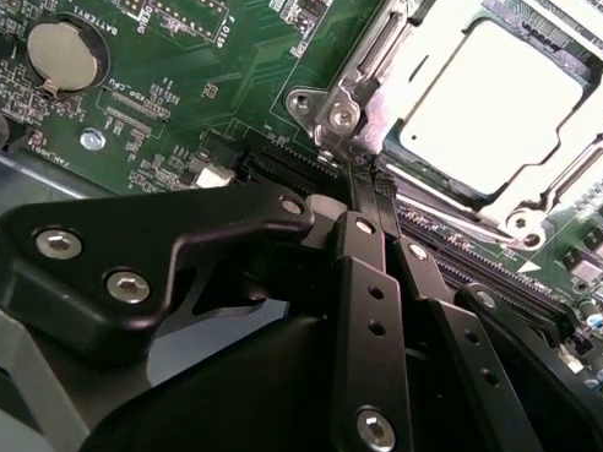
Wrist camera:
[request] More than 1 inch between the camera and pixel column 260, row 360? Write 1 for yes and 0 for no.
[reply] 1
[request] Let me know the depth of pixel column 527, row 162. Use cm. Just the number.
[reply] 14.5
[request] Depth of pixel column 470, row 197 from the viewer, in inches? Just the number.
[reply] 6.2
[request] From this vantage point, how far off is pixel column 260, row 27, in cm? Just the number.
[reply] 13.8
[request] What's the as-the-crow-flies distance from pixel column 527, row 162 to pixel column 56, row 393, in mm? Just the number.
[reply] 136
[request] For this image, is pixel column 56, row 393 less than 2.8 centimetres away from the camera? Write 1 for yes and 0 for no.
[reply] 0
